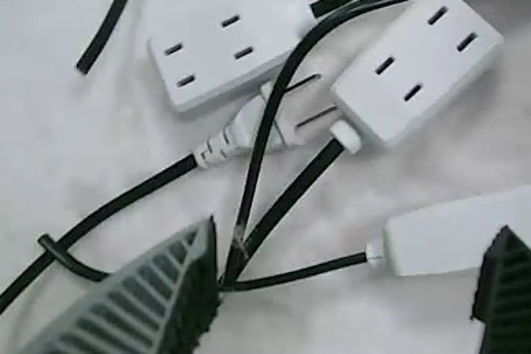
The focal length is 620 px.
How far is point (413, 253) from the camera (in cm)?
18.4
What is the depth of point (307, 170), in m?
0.200
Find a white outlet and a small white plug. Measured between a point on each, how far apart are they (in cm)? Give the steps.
White outlet: at (211, 55), depth ≈ 20.7 cm
Small white plug: at (445, 238), depth ≈ 18.2 cm
Offset in the image plane ≈ 9.1 cm
Depth offset = 20.7 - 18.2 = 2.5 cm
Straight-line distance = √(offset in the image plane² + depth offset²) = √(9.1² + 2.5²) = 9.4 cm
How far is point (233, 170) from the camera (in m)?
0.225
